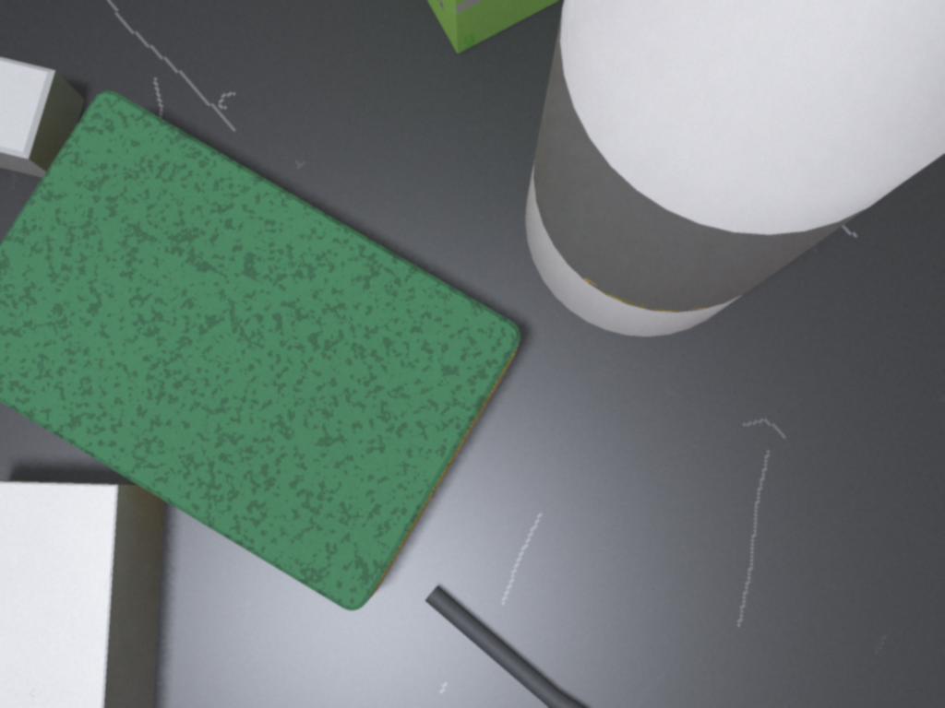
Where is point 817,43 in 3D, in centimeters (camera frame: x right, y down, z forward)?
(3.7, -3.3, 11.8)

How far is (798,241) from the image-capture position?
0.17 metres

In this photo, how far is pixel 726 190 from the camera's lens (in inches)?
5.73

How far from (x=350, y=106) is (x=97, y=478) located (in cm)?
11.3

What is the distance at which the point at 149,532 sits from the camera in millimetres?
261

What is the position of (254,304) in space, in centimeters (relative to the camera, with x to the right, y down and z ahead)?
(-4.9, -1.1, 24.7)

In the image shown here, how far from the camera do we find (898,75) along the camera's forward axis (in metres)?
0.12

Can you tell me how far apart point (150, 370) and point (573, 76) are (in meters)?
0.13

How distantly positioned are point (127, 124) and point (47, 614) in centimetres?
10.9

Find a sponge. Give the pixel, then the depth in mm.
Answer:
[239,349], 246 mm

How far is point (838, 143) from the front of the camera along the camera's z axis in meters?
0.13

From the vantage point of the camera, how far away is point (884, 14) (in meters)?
0.11

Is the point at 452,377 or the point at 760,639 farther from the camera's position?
the point at 760,639

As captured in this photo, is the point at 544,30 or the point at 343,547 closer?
the point at 343,547

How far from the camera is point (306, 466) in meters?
0.24

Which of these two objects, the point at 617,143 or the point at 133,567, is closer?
the point at 617,143

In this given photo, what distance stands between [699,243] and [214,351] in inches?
4.65

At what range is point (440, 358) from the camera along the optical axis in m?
0.25
